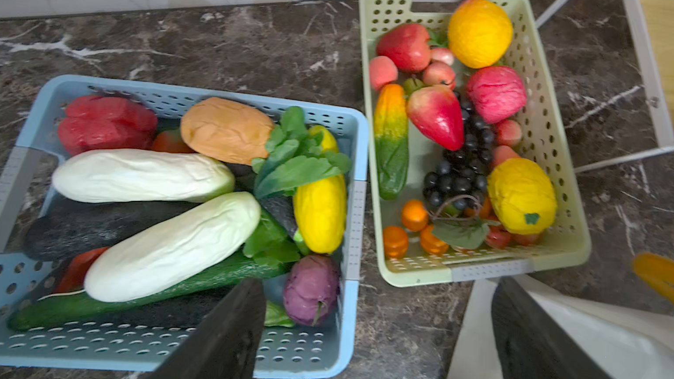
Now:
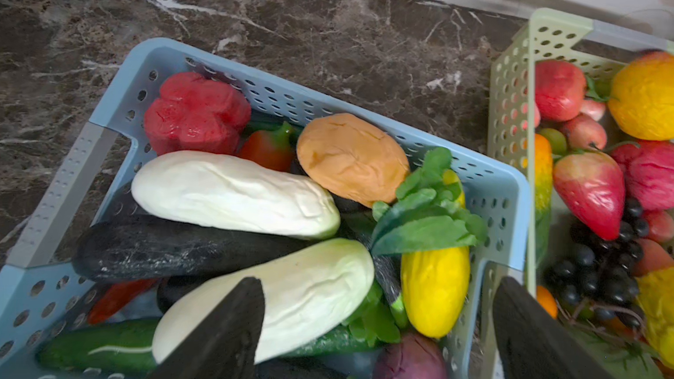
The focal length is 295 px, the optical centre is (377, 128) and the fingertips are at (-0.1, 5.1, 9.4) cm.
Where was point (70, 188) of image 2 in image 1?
[9, 194]
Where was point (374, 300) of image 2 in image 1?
[279, 238]
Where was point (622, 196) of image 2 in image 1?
[456, 113]
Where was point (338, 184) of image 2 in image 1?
[215, 150]
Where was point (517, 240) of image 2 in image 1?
[359, 162]
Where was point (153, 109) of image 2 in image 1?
[62, 126]
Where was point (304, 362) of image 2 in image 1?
[226, 294]
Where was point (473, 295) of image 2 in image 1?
[350, 214]
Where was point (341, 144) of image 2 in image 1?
[204, 118]
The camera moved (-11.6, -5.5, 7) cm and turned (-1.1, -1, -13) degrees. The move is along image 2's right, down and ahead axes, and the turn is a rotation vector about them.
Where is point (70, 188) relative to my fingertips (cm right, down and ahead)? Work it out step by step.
In image 1: (9, 194)
Lens distortion: small
Corrected for the turn = (9, 194) rotated by (1.1, 1, 13) degrees = (18, 105)
Parallax in y = 105 - 188 = -83 px
Pixels from centre = 105 - 128 = -23 px
Depth = (focal length * move down - pixels from centre * move ahead) / parallax = (295 * (-5.5) - (-23) * 7) / (-83) = (-1622.5 - (-161)) / (-83) = -1461.5 / (-83) = 17.6 cm
Right of the camera: about -18.4 cm
Down from the camera: about 3.4 cm
From the fingertips = (right, down, depth) - fingertips = (-18.4, 3.4, 17.6) - (-0.1, 5.1, 9.4) = (-18.3, -1.7, 8.2) cm
Is that point where the fingertips would close? no
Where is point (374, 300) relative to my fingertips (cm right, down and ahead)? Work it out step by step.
In image 1: (279, 238)
Lens distortion: small
Corrected for the turn = (279, 238) rotated by (1.1, 1, 13) degrees = (264, 207)
Parallax in x = 264 - 374 = -110 px
Pixels from centre = 264 - 377 = -113 px
Depth = (focal length * move right - pixels from centre * move ahead) / parallax = (295 * (-11.6) - (-113) * 7) / (-110) = (-3422 - (-791)) / (-110) = -2631 / (-110) = 23.9 cm
Right of the camera: about -0.2 cm
Down from the camera: about 13.1 cm
From the fingertips = (right, down, depth) - fingertips = (-0.2, 13.1, 23.9) - (-0.1, 5.1, 9.4) = (-0.1, 8.0, 14.5) cm
Is that point where the fingertips would close? no
